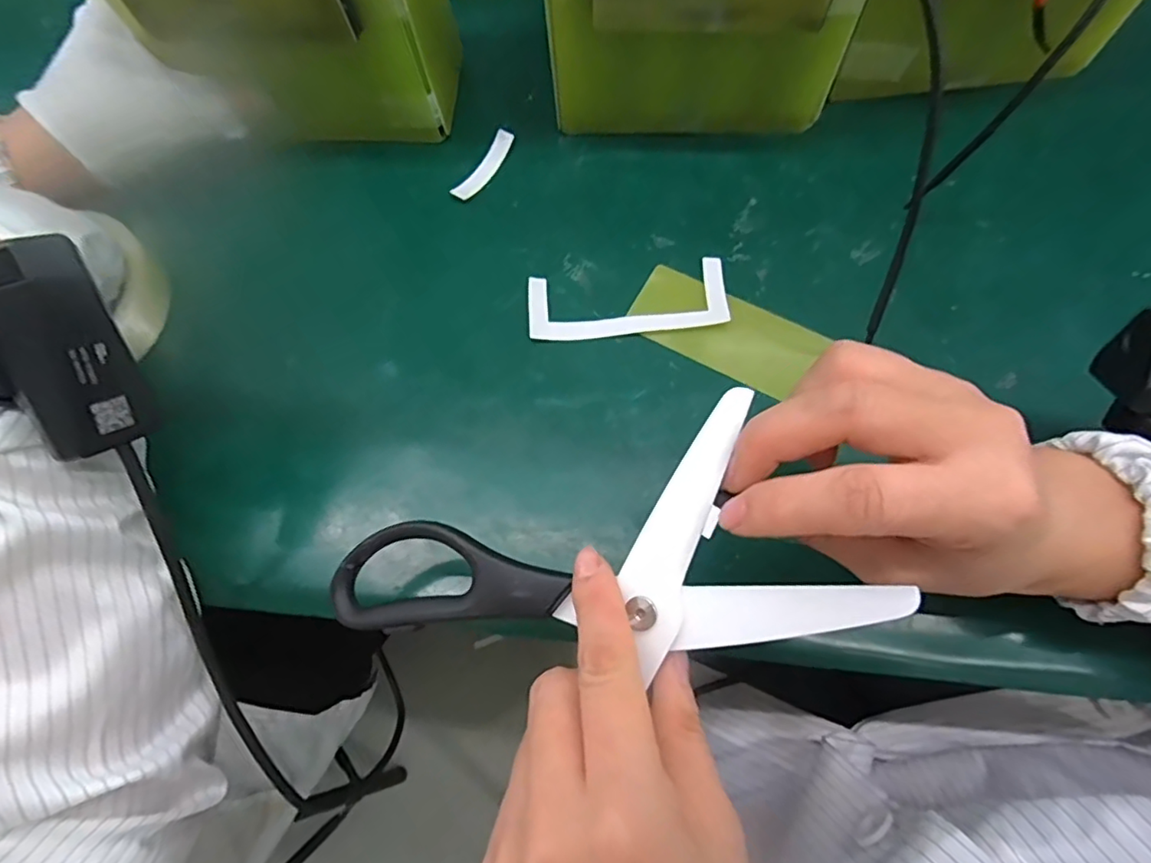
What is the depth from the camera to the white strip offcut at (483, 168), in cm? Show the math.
Opposite edges: (511, 132), (458, 199)
Physical size across the view ≈ 4.7 cm
Size in the image = √((511 - 458)² + (199 - 132)²) = 85 px
Focal length ≈ 590 px
Distance from the camera = focal length × physical size / size in the image = 590 × 4.7 / 85 = 32.6 cm
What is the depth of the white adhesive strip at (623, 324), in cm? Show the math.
Opposite edges: (527, 312), (726, 289)
Physical size across the view ≈ 9.9 cm
Size in the image = √((726 - 527)² + (312 - 289)²) = 200 px
Distance from the camera = focal length × physical size / size in the image = 590 × 9.9 / 200 = 29.2 cm
